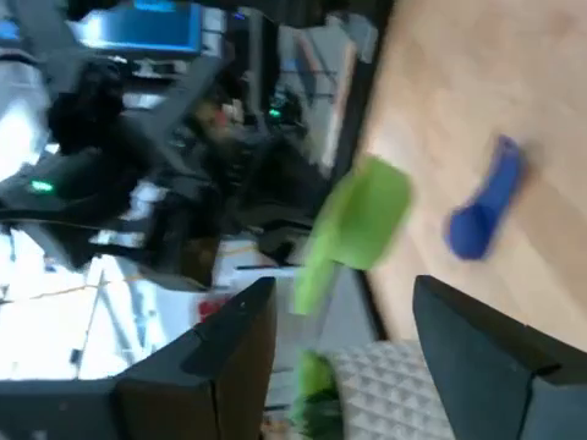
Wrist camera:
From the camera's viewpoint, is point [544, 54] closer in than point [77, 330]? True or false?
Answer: true
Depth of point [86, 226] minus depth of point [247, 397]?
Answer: approximately 18.8 cm
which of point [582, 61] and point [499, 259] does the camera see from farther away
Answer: point [499, 259]
